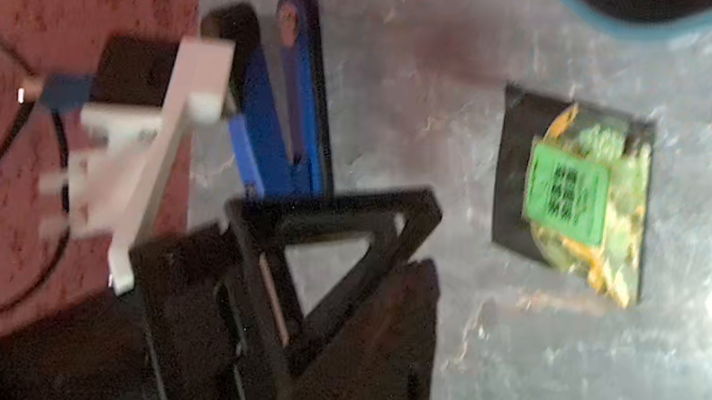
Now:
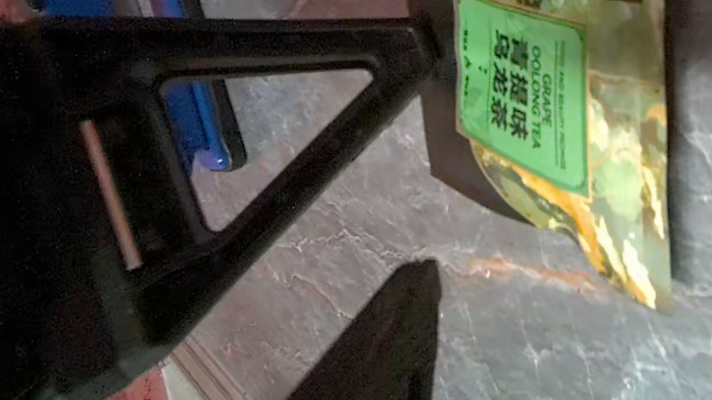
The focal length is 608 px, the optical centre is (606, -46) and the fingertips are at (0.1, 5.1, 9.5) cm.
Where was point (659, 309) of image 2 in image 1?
[629, 311]
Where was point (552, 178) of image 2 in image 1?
[581, 239]
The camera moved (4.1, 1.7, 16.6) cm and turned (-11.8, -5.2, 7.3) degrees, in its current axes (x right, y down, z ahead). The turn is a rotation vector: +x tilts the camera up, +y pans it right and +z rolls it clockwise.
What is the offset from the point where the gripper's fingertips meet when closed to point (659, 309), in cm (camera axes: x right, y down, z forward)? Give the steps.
Same point in image 1: (629, 311)
Lens distortion: small, but non-square pixels can throw off triangulation
Depth ≈ 13.6 cm
Right of the camera ≈ 1.2 cm
Down from the camera ≈ 7.4 cm
Offset = (right, down, depth) - fingertips = (1.2, 7.4, 13.6) - (0.1, 5.1, 9.5) = (1.1, 2.3, 4.1) cm
Would closing now pinch that exact spot? no
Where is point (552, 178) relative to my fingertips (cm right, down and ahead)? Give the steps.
Same point in image 1: (581, 239)
Lens distortion: small
Without the rotation = (581, 239) rotated by (11.8, 5.2, -7.3) degrees = (662, 96)
Disparity in x = 662 - 552 = 110 px
Pixels from centre = 662 - 606 = 56 px
Depth = (focal length · move right - pixels from centre · move ahead) / disparity = (608 · 4.1 - 56 · 16.6) / 110 = (2492.8 - 929.6) / 110 = 1563.2 / 110 = 14.2 cm
Right of the camera ≈ -1.3 cm
Down from the camera ≈ 4.9 cm
Offset = (right, down, depth) - fingertips = (-1.3, 4.9, 14.2) - (0.1, 5.1, 9.5) = (-1.4, -0.2, 4.7) cm
Would closing now pinch that exact spot? no
